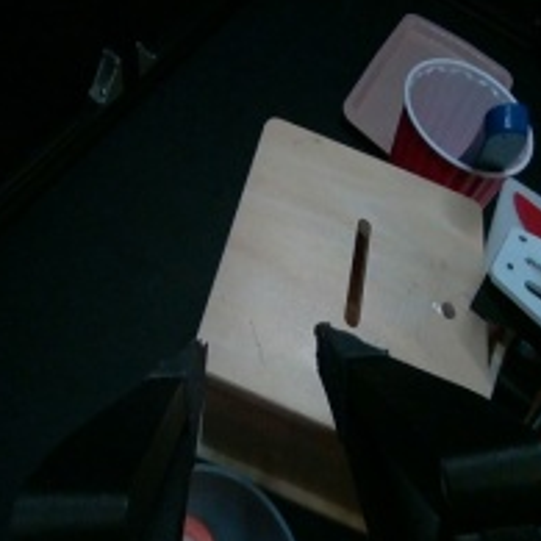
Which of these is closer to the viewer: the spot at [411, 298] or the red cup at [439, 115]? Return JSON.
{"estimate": "spot at [411, 298]"}

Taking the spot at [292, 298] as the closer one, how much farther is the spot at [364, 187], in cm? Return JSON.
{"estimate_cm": 4.1}

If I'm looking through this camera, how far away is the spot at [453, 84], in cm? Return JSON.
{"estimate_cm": 33.5}

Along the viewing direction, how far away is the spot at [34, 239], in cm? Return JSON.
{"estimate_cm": 31.2}

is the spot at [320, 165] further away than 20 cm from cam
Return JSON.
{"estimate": true}

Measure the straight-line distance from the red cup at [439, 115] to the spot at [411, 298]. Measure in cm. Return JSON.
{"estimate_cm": 17.1}

